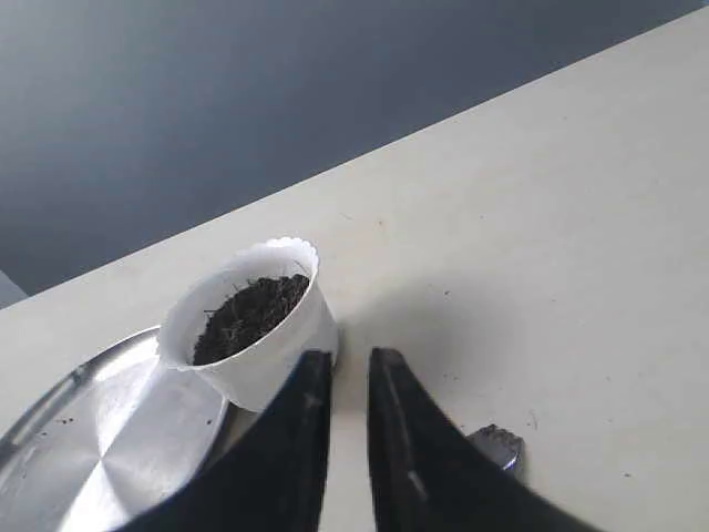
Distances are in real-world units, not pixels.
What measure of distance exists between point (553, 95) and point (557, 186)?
176mm

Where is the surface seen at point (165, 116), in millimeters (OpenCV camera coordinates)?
(-337, -232, 989)

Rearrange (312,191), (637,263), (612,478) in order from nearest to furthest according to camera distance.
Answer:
(612,478) → (637,263) → (312,191)

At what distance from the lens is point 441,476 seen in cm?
7.2

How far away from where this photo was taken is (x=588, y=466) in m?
0.28

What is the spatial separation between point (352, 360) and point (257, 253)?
0.357 feet

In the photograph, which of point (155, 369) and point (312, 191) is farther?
point (312, 191)

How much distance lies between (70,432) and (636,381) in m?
0.45

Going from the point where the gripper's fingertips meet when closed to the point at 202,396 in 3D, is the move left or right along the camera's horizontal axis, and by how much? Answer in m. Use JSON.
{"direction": "left", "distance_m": 0.120}

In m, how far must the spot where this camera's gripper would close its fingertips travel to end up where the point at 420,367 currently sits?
0.27

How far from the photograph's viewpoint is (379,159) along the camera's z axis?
2.195ft

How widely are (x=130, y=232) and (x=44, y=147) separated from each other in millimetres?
221

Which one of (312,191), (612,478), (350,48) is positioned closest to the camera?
(612,478)

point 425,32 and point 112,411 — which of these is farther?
point 425,32

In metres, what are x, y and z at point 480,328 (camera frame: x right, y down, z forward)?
(0.088, 0.057, 0.379)

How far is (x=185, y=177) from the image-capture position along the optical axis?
1062mm

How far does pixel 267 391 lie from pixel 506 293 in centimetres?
18.1

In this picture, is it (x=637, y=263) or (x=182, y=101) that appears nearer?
(x=637, y=263)

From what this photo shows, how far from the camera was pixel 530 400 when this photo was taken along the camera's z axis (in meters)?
0.32

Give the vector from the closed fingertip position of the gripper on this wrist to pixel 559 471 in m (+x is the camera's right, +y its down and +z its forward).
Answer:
(0.105, 0.082, 0.159)

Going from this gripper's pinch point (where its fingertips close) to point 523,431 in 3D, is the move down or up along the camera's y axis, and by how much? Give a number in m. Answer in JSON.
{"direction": "down", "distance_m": 0.071}

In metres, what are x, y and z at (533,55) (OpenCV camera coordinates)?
(0.300, -0.316, 0.915)

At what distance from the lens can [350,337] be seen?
1.418 ft

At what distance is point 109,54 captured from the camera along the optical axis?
0.93 metres

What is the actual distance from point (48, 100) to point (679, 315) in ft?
3.38

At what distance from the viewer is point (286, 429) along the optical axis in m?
0.08

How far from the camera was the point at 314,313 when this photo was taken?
1.174 feet
